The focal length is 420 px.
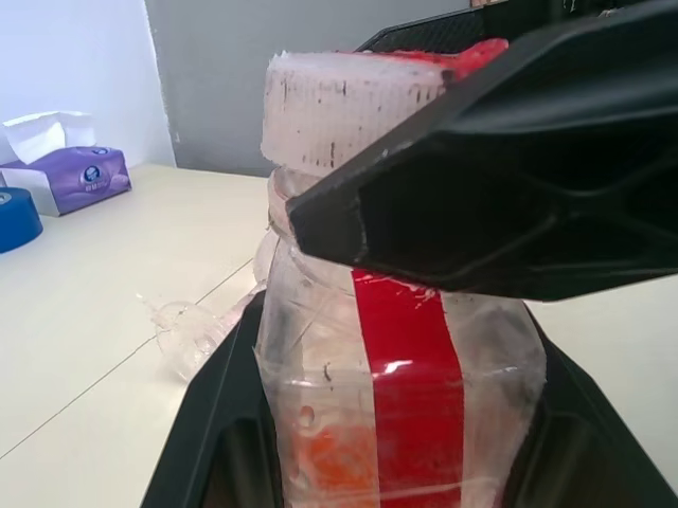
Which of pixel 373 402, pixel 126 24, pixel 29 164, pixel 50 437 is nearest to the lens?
pixel 373 402

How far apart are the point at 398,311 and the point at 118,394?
0.260 meters

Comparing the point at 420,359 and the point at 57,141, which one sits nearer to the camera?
the point at 420,359

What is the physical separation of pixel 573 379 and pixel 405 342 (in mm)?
26

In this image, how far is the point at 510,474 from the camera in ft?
0.204

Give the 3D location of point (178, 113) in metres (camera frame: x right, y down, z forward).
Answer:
(-0.294, -0.261, 0.760)

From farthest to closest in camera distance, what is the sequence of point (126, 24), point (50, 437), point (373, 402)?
point (126, 24), point (50, 437), point (373, 402)

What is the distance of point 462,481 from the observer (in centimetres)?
6.2

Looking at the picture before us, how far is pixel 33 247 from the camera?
17.98 inches

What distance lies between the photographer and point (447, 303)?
0.214ft

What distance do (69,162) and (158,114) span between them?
0.260 meters

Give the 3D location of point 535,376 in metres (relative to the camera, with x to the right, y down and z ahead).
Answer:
(0.028, 0.017, 0.060)

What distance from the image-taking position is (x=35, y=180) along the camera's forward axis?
0.511 metres

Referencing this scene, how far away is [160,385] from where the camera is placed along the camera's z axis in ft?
0.876

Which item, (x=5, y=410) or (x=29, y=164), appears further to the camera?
(x=29, y=164)

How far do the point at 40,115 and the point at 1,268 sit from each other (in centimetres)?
23.3

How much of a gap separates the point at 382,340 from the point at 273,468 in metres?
0.025

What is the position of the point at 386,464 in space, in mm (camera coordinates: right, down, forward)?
(7, 30, 60)

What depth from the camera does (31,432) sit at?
0.776 feet

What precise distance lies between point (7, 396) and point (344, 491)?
0.965 ft

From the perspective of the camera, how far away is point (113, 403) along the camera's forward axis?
25.4cm

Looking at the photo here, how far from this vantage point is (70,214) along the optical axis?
53.9cm

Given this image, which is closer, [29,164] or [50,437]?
[50,437]
